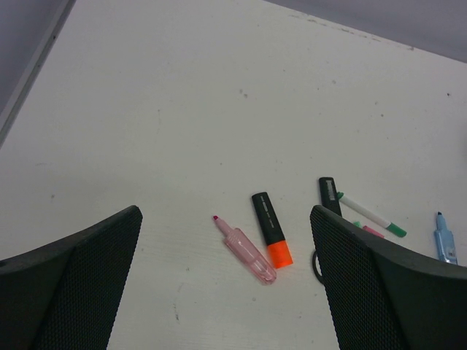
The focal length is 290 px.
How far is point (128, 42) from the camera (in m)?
0.46
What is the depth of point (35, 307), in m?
0.07
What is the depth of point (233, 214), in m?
0.40
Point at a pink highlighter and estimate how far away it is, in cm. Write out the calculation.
Position in the image: (245, 249)
Edges: (215, 216), (272, 282)
Size in the image = sqrt((272 - 215)^2 + (282 - 216)^2) = 87 px
Physical size ≈ 11.4 cm
Distance from the camera = focal length * physical size / size in the image = 290 * 11.4 / 87 = 38.0 cm
